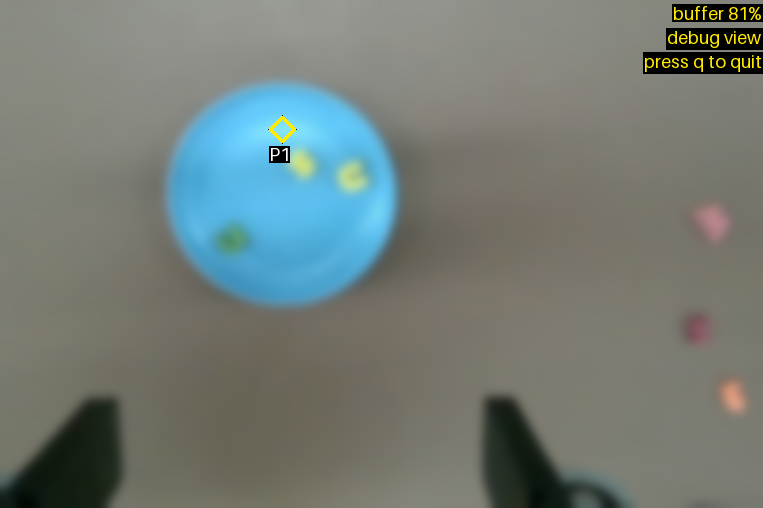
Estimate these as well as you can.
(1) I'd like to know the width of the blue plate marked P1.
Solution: 200 mm.
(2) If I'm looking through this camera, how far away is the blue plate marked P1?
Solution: 547 mm.
